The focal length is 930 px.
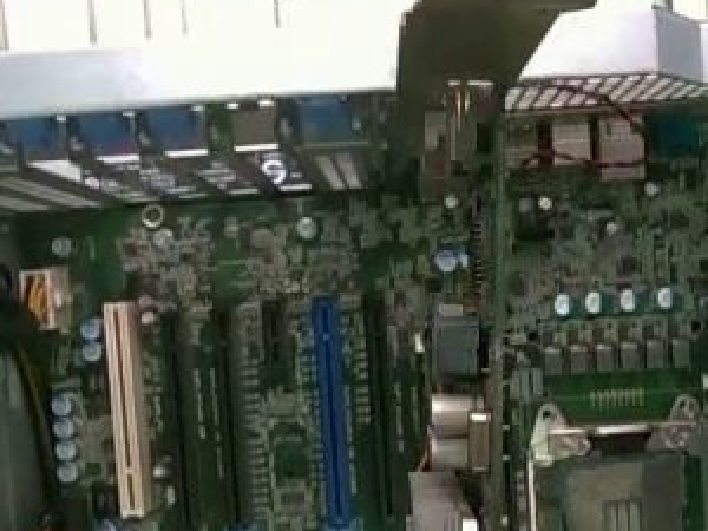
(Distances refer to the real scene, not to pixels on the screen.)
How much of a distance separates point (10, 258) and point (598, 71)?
0.250m

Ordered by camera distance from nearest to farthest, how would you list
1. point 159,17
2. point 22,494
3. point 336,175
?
point 336,175 < point 22,494 < point 159,17

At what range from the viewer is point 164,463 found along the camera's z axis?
0.375 m

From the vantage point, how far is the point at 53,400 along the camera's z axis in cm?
37.7

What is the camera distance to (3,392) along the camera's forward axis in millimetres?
358

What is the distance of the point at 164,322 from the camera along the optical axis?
377 millimetres

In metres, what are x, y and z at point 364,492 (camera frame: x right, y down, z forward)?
(0.004, 0.092, 0.372)

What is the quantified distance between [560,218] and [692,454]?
0.110 meters

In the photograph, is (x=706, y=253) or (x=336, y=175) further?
(x=706, y=253)

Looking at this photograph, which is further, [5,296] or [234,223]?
[234,223]

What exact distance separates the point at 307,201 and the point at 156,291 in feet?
0.234

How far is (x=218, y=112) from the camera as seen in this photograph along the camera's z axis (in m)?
0.275

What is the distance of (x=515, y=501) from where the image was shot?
369 mm

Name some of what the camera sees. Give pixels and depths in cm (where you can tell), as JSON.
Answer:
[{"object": "CPU socket", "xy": [619, 527], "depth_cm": 36.5}, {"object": "gpu", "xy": [470, 494]}]

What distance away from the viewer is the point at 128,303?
0.373 metres

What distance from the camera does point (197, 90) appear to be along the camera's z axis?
0.234 metres

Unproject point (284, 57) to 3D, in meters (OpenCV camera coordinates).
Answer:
(-0.017, -0.050, 0.233)

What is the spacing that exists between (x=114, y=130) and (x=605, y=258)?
0.202 m
